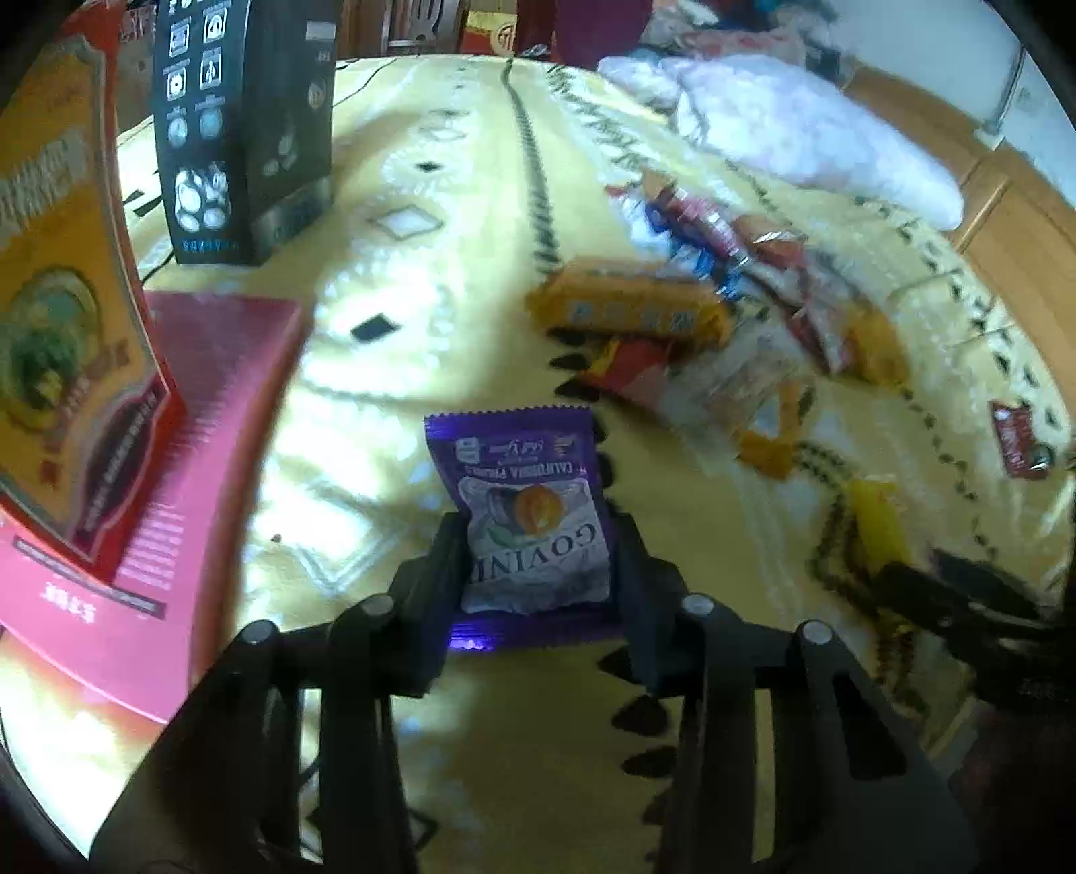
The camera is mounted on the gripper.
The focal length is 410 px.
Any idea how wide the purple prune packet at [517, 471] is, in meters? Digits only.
0.038

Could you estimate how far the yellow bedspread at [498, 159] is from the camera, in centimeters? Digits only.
31.5

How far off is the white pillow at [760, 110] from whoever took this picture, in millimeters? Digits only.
486

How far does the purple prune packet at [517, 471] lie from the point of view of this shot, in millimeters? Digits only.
118

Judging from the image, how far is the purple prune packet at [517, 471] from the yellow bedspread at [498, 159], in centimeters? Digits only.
32.4

